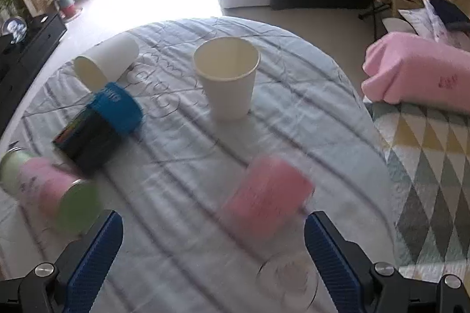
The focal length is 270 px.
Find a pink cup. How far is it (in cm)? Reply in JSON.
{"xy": [268, 196], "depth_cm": 22.8}
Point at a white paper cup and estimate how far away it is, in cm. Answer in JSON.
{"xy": [228, 82], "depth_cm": 27.0}
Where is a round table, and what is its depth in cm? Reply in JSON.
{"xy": [173, 265], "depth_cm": 25.3}
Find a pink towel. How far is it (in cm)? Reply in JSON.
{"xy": [438, 82], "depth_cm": 60.8}
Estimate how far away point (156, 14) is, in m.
1.79
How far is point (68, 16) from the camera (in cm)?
193.9
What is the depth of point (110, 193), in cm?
30.3
